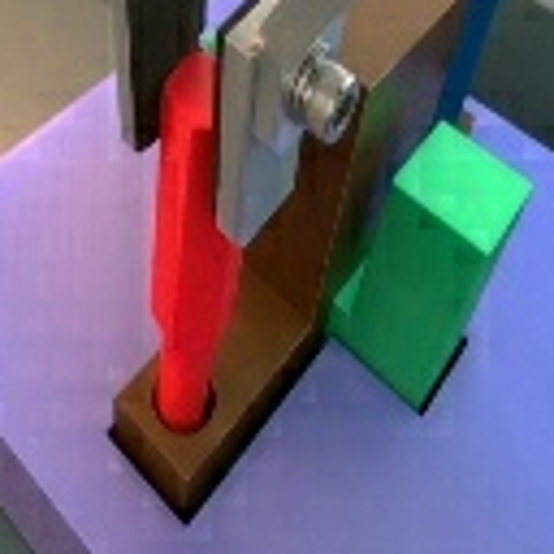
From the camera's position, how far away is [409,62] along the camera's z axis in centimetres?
18.9

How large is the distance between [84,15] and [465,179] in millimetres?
277

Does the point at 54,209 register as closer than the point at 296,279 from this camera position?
No

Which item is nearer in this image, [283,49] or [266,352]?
[283,49]

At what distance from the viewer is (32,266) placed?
22.8cm

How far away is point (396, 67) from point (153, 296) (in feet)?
0.253

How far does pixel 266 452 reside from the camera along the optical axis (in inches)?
8.23

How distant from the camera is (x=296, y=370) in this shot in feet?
0.752

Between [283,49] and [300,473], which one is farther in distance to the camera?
[300,473]

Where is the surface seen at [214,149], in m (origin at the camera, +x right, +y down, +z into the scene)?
(-0.014, -0.020, 0.145)

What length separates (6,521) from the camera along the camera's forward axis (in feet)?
0.767

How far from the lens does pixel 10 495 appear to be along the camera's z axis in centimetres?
21.8

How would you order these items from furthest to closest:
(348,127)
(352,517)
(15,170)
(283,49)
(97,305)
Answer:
(15,170) > (97,305) > (352,517) > (348,127) > (283,49)

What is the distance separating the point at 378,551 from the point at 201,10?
12.4 centimetres

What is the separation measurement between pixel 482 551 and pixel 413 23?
11.5 cm

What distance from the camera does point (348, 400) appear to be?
0.738 ft

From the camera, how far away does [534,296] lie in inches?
10.39

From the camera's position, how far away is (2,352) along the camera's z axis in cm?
20.8

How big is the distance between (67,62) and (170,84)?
0.252m

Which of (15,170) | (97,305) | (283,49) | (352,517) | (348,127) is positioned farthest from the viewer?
(15,170)

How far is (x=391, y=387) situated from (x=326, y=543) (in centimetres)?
5.0

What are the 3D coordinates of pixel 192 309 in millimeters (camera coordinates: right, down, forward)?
(-22, 6, 174)

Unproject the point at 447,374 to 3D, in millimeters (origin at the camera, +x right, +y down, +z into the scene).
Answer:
(57, 25, 242)
